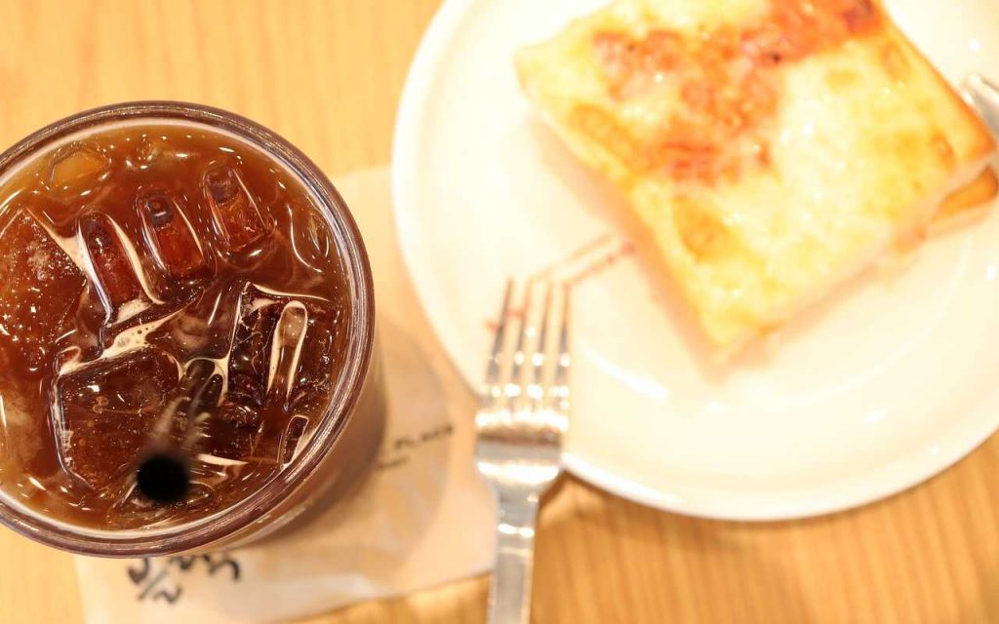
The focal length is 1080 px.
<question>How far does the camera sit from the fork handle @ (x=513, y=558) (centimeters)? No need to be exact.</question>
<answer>27 cm</answer>
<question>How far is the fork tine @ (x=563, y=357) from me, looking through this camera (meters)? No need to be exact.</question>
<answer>0.29 m</answer>
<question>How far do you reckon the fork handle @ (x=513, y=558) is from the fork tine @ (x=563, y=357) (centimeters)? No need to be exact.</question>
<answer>5 cm</answer>
